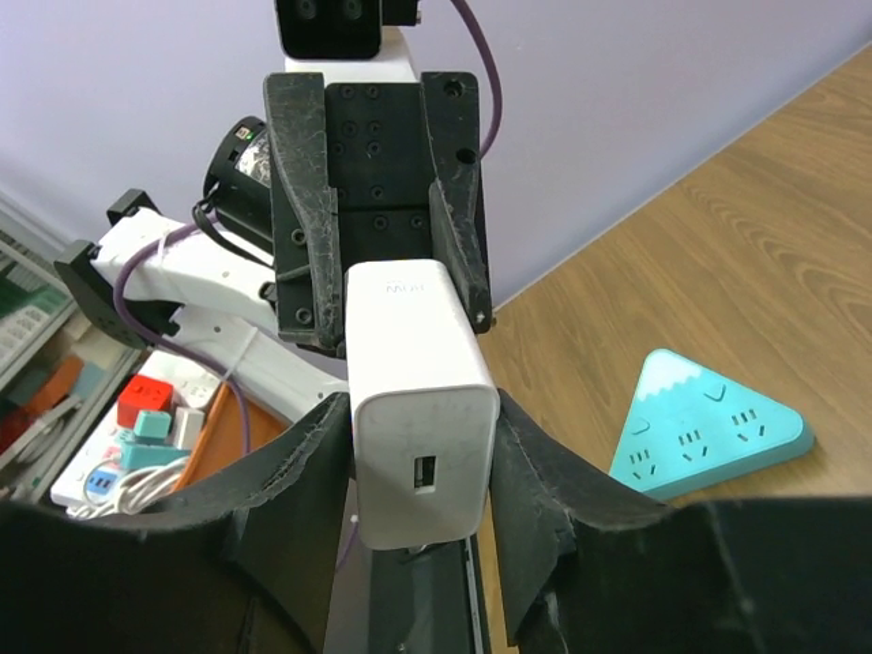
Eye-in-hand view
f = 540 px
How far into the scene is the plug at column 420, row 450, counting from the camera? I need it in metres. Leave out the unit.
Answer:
0.116
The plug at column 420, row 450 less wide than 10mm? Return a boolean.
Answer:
false
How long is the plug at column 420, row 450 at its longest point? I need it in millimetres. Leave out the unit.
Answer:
78
